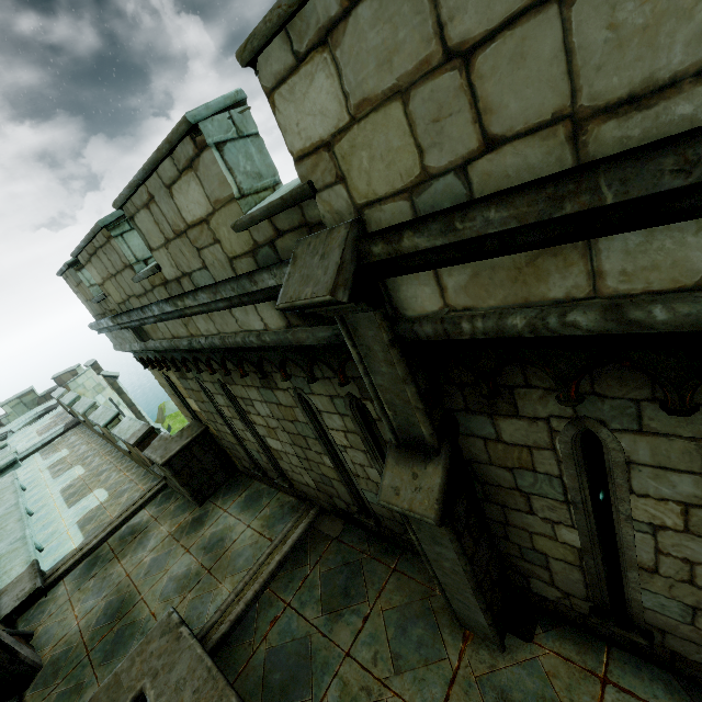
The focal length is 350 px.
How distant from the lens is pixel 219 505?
26.7 feet

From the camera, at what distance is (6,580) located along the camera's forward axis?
8.33 metres

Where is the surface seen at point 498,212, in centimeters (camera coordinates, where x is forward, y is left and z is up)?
(163, -69, 65)

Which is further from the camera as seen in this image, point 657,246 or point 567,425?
point 567,425

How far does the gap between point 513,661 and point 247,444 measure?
5.48m

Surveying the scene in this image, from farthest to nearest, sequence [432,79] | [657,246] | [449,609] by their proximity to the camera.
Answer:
[449,609] > [432,79] > [657,246]

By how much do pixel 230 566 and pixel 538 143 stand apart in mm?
7570

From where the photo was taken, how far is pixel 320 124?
6.76ft

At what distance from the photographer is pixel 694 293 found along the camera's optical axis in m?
1.50

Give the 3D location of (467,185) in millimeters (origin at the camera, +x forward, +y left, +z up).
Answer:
(1785, -594, 840)

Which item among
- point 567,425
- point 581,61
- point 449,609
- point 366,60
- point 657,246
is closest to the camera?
point 581,61

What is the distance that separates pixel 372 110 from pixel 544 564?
4282mm

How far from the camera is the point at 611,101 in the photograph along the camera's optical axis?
1.32 metres

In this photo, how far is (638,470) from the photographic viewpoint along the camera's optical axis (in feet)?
7.79

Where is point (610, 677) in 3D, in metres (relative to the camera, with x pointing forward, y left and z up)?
(3.48, -2.57, -3.23)

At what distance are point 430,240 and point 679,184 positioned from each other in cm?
99

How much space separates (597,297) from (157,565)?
8.93 meters

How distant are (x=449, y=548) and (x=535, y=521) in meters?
0.85

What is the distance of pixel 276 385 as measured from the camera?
491cm

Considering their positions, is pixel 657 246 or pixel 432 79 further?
pixel 432 79

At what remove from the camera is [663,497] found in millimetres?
2381

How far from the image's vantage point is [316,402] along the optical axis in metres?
4.51

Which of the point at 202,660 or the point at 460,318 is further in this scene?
the point at 202,660
